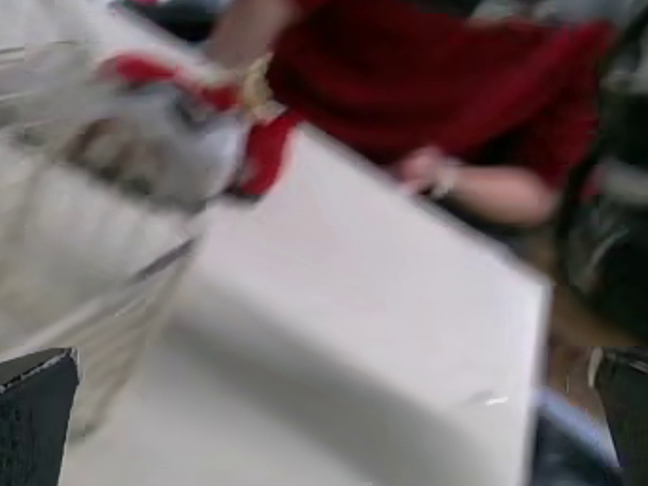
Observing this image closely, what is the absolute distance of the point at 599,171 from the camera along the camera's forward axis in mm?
352

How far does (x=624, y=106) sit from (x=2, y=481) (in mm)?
320

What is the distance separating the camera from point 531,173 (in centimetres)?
103.9

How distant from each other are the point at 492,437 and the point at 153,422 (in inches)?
9.11

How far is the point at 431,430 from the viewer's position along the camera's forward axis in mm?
430

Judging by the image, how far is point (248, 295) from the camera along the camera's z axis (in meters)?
0.436

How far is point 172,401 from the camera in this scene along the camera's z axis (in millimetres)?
332

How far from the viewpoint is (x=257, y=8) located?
2.960ft

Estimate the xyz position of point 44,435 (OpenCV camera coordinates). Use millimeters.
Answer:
(-33, 22, 83)

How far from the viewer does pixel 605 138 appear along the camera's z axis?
1.140 ft

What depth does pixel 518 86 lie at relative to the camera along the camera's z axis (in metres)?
0.959

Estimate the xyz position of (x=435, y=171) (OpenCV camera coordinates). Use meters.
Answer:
(0.141, -0.090, 0.988)

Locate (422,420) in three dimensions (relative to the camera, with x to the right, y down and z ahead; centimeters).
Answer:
(5.7, 10.4, 43.3)

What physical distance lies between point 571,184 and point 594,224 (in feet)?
0.095

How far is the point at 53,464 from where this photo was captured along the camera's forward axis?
8.6 centimetres
